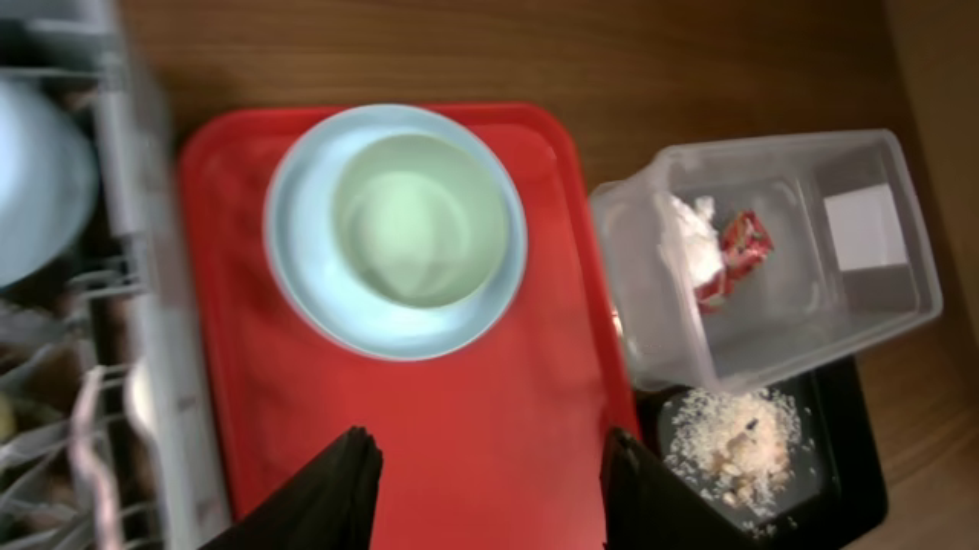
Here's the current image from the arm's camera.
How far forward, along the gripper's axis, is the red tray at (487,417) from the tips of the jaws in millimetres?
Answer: 216mm.
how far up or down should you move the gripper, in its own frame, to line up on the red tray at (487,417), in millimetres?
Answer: 187mm down.
